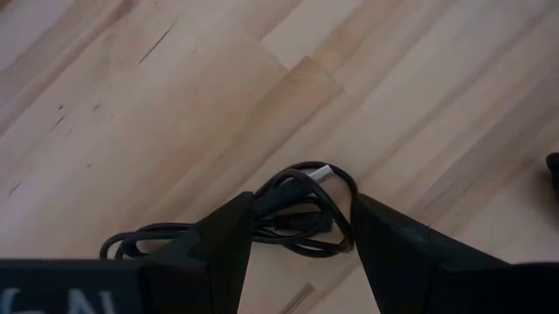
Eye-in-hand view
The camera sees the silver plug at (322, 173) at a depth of 140 mm.
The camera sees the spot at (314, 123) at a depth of 145 mm.
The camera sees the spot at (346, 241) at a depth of 142 mm.
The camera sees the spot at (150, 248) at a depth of 147 mm.
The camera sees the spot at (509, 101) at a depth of 141 mm.
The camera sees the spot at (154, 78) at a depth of 150 mm.
